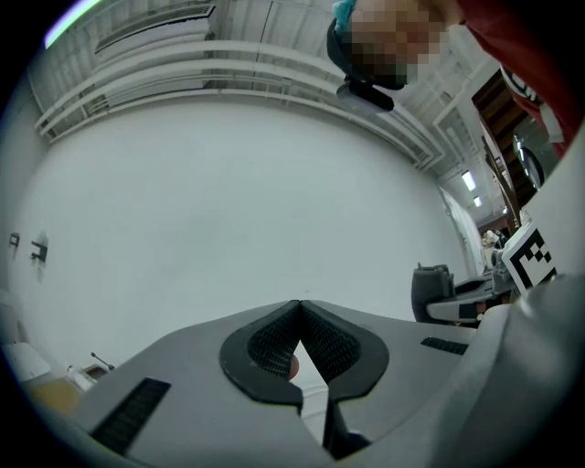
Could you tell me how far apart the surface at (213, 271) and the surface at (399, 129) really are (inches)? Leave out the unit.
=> 84.7
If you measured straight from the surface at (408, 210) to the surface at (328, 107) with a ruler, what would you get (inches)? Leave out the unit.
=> 47.1
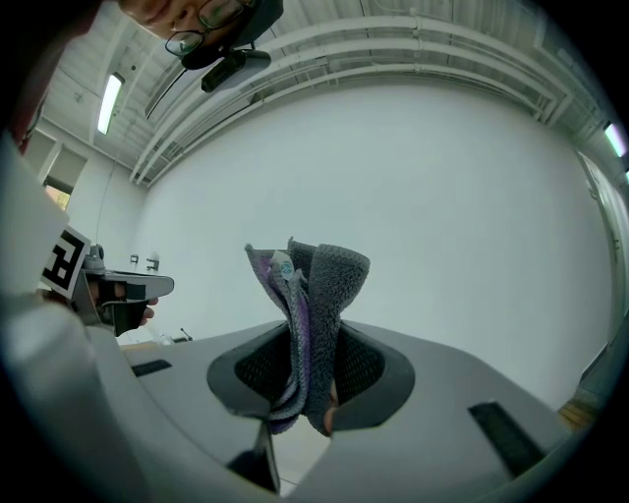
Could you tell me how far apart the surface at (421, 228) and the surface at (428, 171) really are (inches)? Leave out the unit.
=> 11.0
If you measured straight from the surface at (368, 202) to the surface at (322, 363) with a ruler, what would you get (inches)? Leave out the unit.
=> 22.3
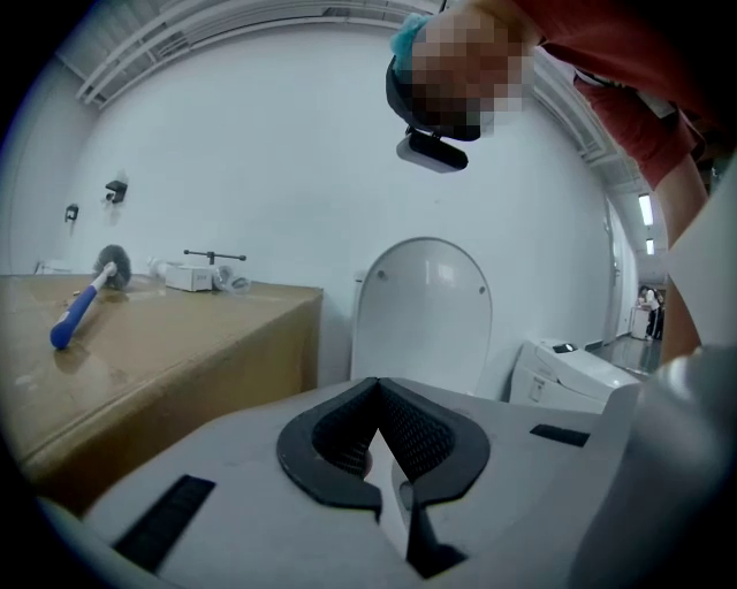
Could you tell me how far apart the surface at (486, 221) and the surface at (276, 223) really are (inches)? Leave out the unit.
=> 33.3
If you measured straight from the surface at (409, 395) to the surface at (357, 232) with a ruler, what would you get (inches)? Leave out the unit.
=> 22.0
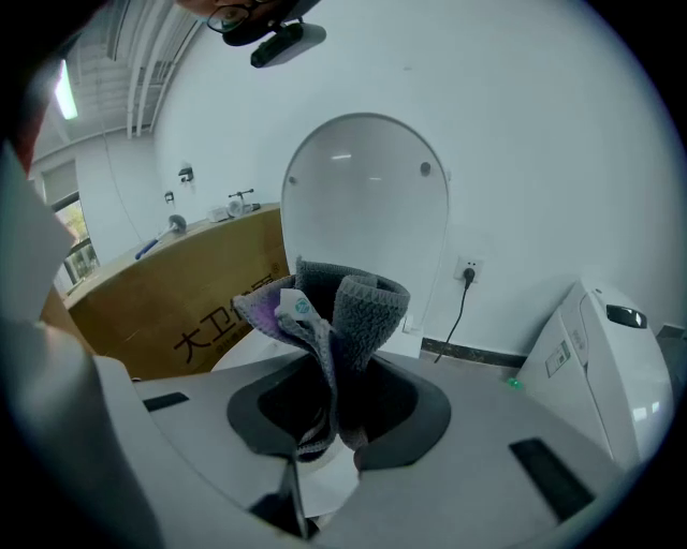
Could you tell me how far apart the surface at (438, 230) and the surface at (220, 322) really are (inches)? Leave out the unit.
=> 21.1
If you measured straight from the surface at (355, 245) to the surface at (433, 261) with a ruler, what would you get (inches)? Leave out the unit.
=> 5.9
